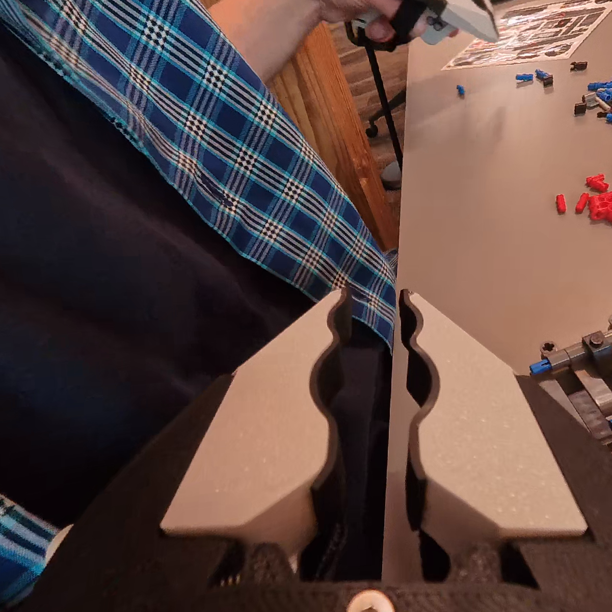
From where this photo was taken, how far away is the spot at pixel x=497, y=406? 7.8 centimeters
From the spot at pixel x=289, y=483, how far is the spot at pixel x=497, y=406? 4.4 centimeters
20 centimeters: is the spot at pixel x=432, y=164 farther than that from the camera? Yes
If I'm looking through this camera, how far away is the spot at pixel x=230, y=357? 20.6 centimeters
